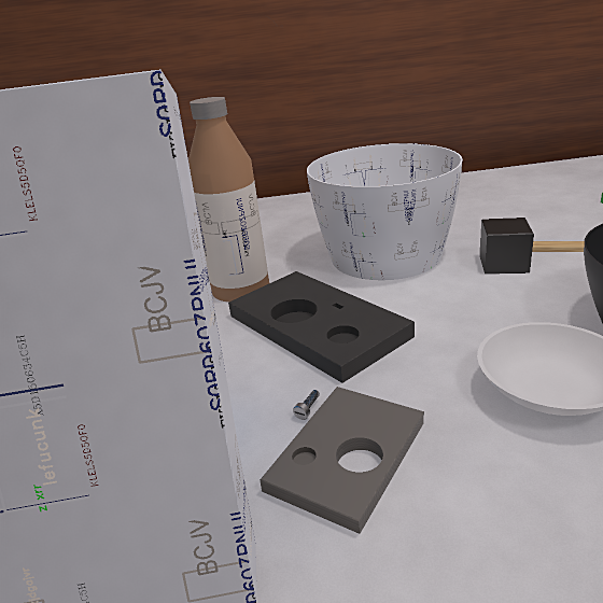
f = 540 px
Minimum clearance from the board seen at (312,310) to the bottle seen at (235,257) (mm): 11 millimetres
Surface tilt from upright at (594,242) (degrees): 11 degrees
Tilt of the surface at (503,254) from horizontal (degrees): 90 degrees
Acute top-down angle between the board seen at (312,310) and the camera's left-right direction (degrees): 50 degrees
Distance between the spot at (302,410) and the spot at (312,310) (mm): 136 millimetres
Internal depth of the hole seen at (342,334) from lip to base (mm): 7 millimetres
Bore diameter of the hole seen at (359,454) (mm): 28 millimetres
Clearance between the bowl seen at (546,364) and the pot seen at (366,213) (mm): 136 millimetres
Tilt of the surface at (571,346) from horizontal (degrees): 48 degrees
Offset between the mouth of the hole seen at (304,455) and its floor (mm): 4 millimetres
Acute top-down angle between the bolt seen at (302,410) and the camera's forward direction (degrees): 33 degrees
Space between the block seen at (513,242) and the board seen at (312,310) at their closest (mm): 127 millimetres
